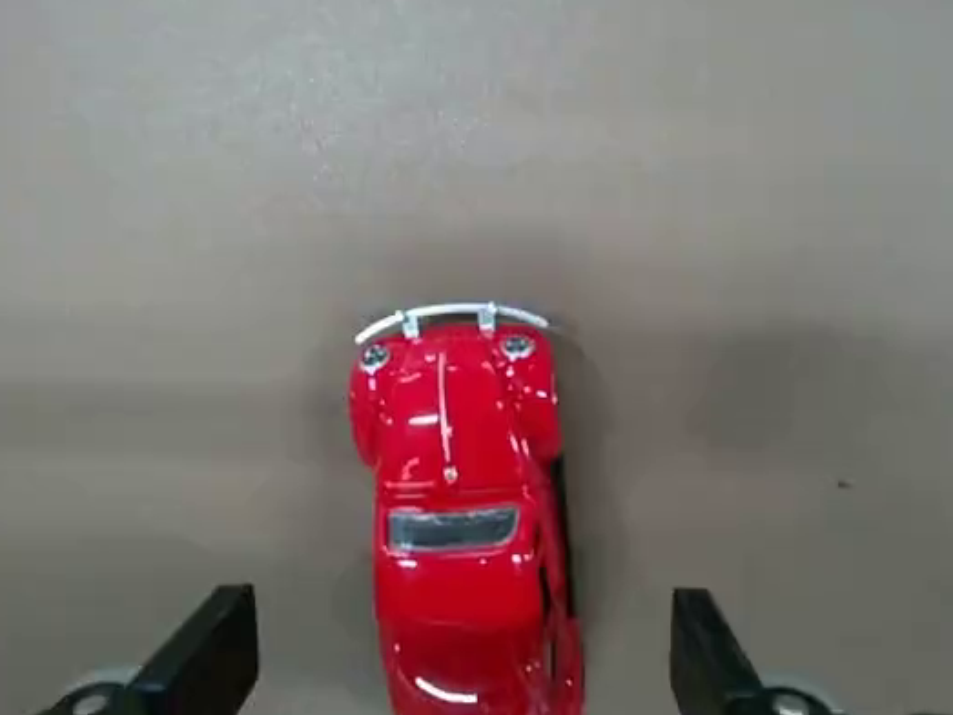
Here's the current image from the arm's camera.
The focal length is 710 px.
- Move the jaws to point at the car at (x=452, y=382): how far each way (m)?
= left 0.003, up 0.049
